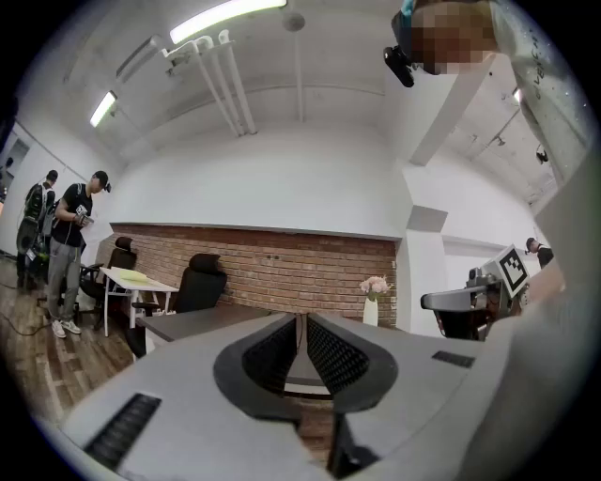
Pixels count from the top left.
### Relative to the camera, is the spot at <317, 289> nearer than the spot at <302, 166>?
A) Yes
B) No
A

### I wonder if the spot at <314, 232> is further away from the camera than the spot at <343, 324>.
A) Yes
B) No
A

### Say which is more distant from the camera: the spot at <344, 329> or the spot at <305, 246>.
A) the spot at <344, 329>
B) the spot at <305, 246>
B

### distance from camera to the spot at <380, 136>?
A) 150.9 cm
B) 71.8 cm
A

